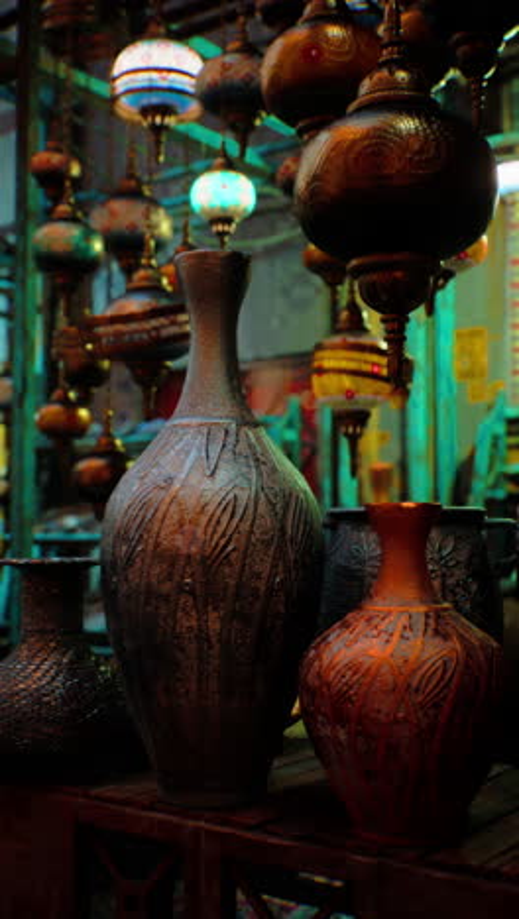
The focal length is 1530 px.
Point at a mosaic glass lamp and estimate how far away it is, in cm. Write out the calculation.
Pixel: (156, 83)
Opposite edges: (154, 20), (158, 162)
Size in the image = √((158 - 154)² + (162 - 20)²) = 142 px
Actual size ≈ 23.0 cm
Distance = focal length · actual size / size in the image = 1530 · 23.0 / 142 = 247.8 cm
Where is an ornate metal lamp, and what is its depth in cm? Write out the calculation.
Pixel: (350, 374)
Opposite edges: (350, 279), (352, 476)
Size in the image = √((352 - 350)² + (476 - 279)²) = 197 px
Actual size ≈ 31.5 cm
Distance = focal length · actual size / size in the image = 1530 · 31.5 / 197 = 244.6 cm
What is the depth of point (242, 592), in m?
1.501
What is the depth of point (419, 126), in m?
1.509
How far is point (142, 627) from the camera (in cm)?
151.1
